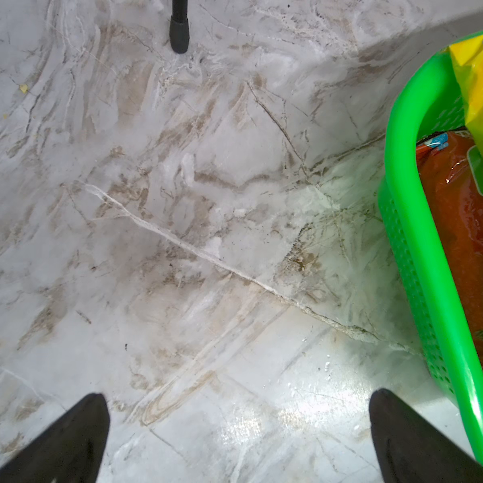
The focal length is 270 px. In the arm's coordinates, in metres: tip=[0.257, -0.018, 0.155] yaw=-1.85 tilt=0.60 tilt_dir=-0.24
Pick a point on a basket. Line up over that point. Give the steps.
Basket: pixel (426, 113)
Going straight down, the gripper lands at: (241, 335)
Offset right in the picture ≈ 0.108 m
Offset up in the picture ≈ 0.132 m
Picture right, in the arm's axes = (cos(yaw), sin(yaw)) = (cos(-1.85), sin(-1.85)) = (-0.276, -0.961)
Picture up, in the arm's axes = (-sin(yaw), cos(yaw)) = (0.961, -0.276)
Move = offset right × picture right + offset up × picture up = 0.108 × (-0.276, -0.961) + 0.132 × (0.961, -0.276) = (0.097, -0.140) m
Target = tip + move = (0.257, -0.018) + (0.097, -0.140) = (0.354, -0.158) m
Length of the move = √(0.097² + (-0.140)²) = 0.170 m
Lined up to begin with (within 0.02 m)? 0.170 ≥ 0.02, so no
